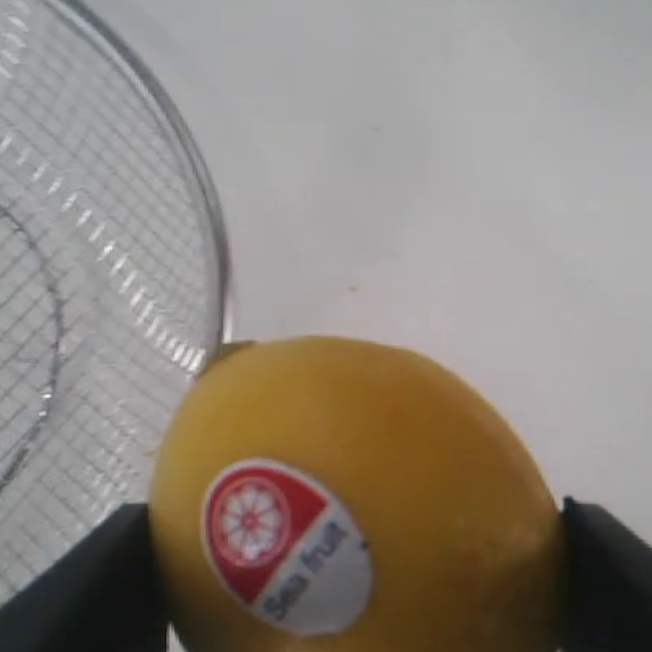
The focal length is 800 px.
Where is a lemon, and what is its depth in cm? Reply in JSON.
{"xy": [357, 528], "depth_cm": 9.2}
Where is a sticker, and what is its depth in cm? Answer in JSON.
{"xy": [284, 546], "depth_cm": 9.2}
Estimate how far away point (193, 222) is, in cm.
23.8
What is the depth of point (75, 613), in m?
0.085
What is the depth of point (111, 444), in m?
0.253
